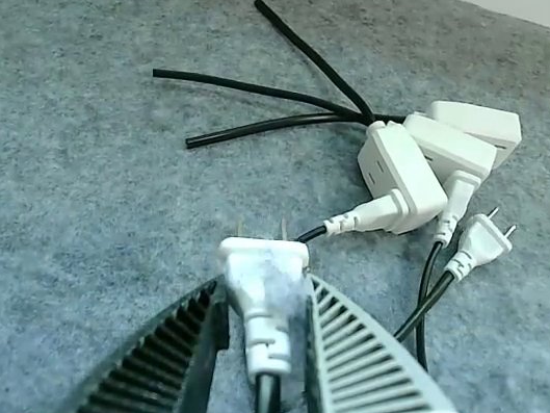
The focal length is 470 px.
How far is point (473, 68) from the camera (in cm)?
31.9
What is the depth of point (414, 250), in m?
0.23
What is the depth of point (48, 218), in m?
0.20
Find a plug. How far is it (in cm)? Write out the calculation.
Pixel: (483, 243)
Edges: (466, 225), (489, 262)
Size in the image = √((489 - 466)² + (262 - 225)²) = 44 px
True size ≈ 2.0 cm
Distance = focal length · true size / size in the image = 470 · 2.0 / 44 = 21.4 cm
